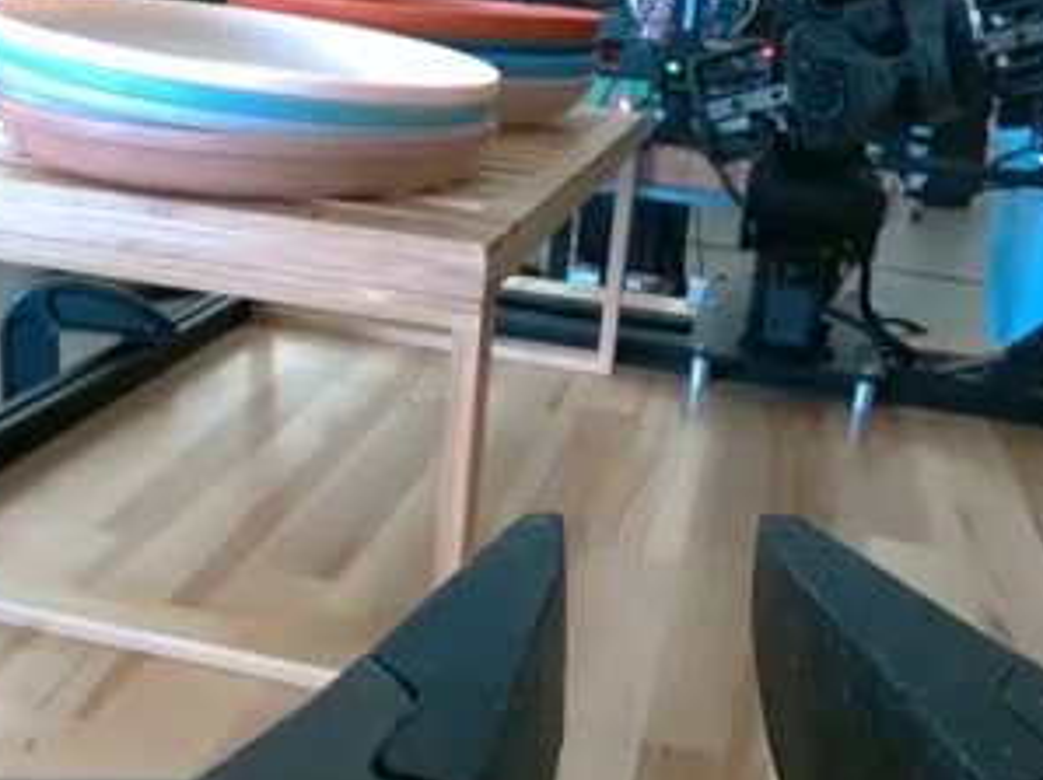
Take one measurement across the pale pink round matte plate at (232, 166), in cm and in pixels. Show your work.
Physical size ≈ 15.6 cm
Edge pixels: (9, 135), (473, 171)
Size in the image = √((473 - 9)² + (171 - 135)²) = 465 px
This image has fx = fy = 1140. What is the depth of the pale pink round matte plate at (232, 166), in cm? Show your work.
Depth = focal length · physical size / size in the image = 1140 · 15.6 / 465 = 38.2 cm
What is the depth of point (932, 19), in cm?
54.0
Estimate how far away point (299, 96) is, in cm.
35.3
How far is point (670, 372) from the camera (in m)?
0.765
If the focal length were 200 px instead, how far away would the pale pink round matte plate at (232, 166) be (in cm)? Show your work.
Depth = focal length · physical size / size in the image = 200 · 15.6 / 465 = 6.7 cm
